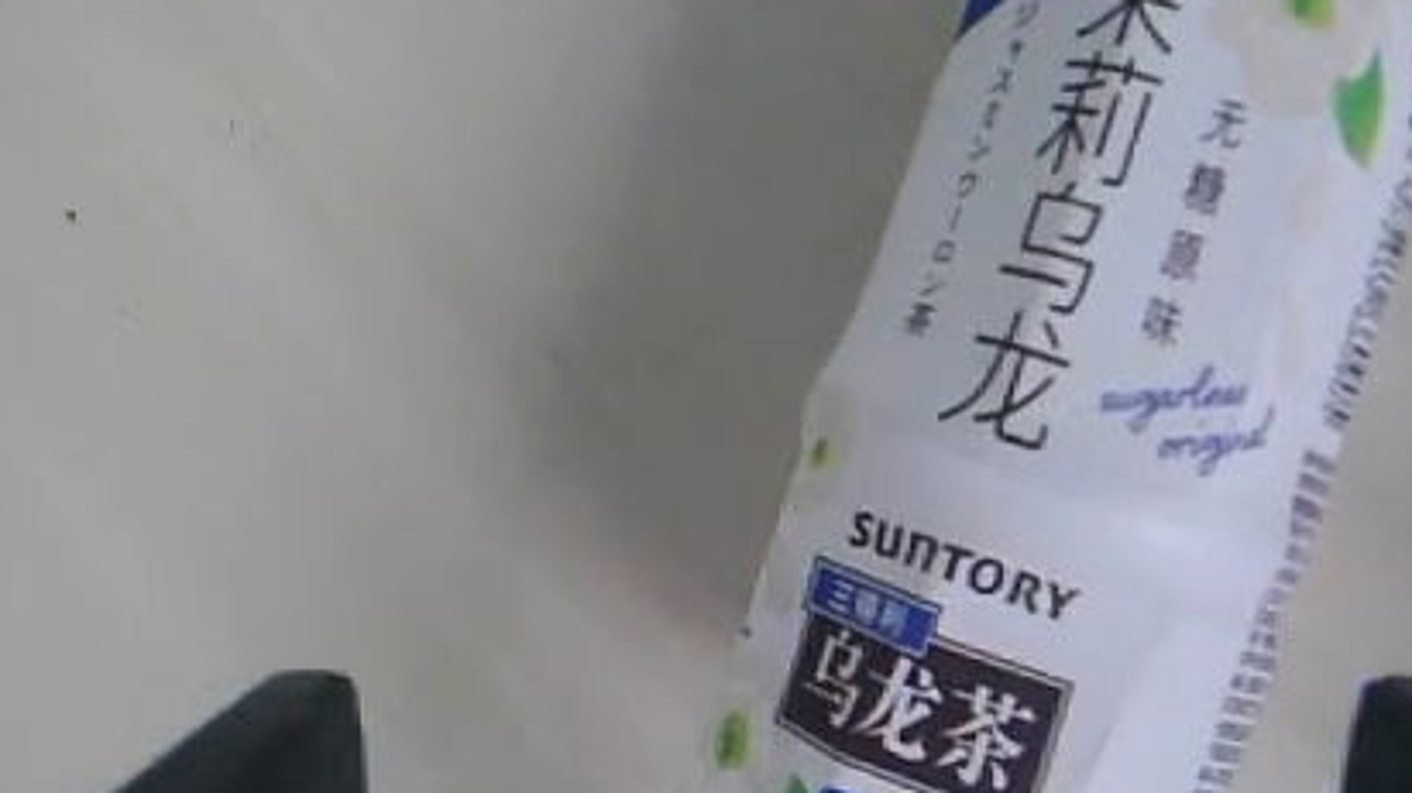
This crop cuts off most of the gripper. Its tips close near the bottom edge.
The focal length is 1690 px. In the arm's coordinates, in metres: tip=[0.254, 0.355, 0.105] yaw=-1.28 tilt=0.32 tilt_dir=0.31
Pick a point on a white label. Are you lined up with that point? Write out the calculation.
White label: at (1080, 465)
Spot straight below the gripper: (838, 599)
Gap right in the picture ≈ 0.026 m
Gap up in the picture ≈ 0.016 m
Picture right, in the arm's axes = (cos(yaw), sin(yaw)) = (cos(-1.28), sin(-1.28)) = (0.287, -0.958)
Picture up, in the arm's axes = (-sin(yaw), cos(yaw)) = (0.958, 0.287)
Move = gap right * picture right + gap up * picture up = 0.026 * (0.287, -0.958) + 0.016 * (0.958, 0.287) = (0.023, -0.020) m
Goal = tip + move = (0.254, 0.355) + (0.023, -0.020) = (0.277, 0.335) m
Distance to move = sqrt(0.023^2 + (-0.020)^2) = 0.030 m
Lined up (within 0.02 m)? 0.030 >= 0.02, so no
